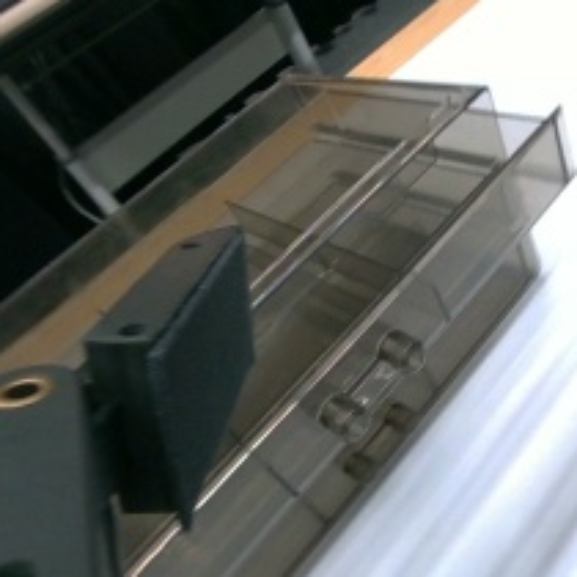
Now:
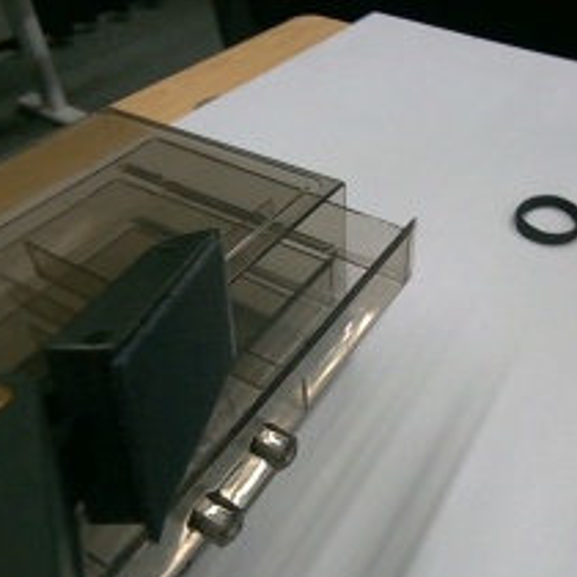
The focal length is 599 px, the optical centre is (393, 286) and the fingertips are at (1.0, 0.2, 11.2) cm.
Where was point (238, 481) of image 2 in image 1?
[368, 386]
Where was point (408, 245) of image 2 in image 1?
[556, 139]
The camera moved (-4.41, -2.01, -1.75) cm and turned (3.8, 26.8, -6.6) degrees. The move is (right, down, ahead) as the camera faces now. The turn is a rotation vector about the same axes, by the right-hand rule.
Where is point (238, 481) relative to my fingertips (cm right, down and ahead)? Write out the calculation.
Same point in image 1: (368, 386)
Lens distortion: small
Without the rotation = (368, 386) rotated by (-3.8, -26.8, 6.6) degrees = (39, 424)
Disparity in x = 39 - 238 = -199 px
Pixels from centre = 39 - 393 = -354 px
Depth = (focal length · move right - pixels from centre · move ahead) / disparity = (599 · (-4.41) - (-354) · (-1.75)) / (-199) = (-2641.59 - 619.5) / (-199) = -3261.09 / (-199) = 16.4 cm
Right of the camera = (x - centre x) · depth / focal length = (238 - 393) · 16.4 / 599 = -4.2 cm
Down from the camera = (y - centre y) · depth / focal length = (481 - 286) · 16.4 / 599 = 5.3 cm
Offset = (right, down, depth) - fingertips = (-4.2, 5.3, 16.4) - (1.0, 0.2, 11.2) = (-5.2, 5.1, 5.2) cm
Would closing now pinch that exact spot? no
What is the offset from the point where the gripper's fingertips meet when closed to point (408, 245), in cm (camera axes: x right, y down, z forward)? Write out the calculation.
Same point in image 1: (556, 139)
Lens distortion: small
Without the rotation = (556, 139) rotated by (-3.8, -26.8, 6.6) degrees = (284, 187)
Disparity in x = 284 - 408 = -124 px
Pixels from centre = 284 - 393 = -109 px
Depth = (focal length · move right - pixels from centre · move ahead) / disparity = (599 · (-4.41) - (-109) · (-1.75)) / (-124) = (-2641.59 - 190.75) / (-124) = -2832.34 / (-124) = 22.8 cm
Right of the camera = (x - centre x) · depth / focal length = (408 - 393) · 22.8 / 599 = 0.6 cm
Down from the camera = (y - centre y) · depth / focal length = (245 - 286) · 22.8 / 599 = -1.6 cm
Offset = (right, down, depth) - fingertips = (0.6, -1.6, 22.8) - (1.0, 0.2, 11.2) = (-0.4, -1.8, 11.6) cm
Would closing now pinch that exact spot? no
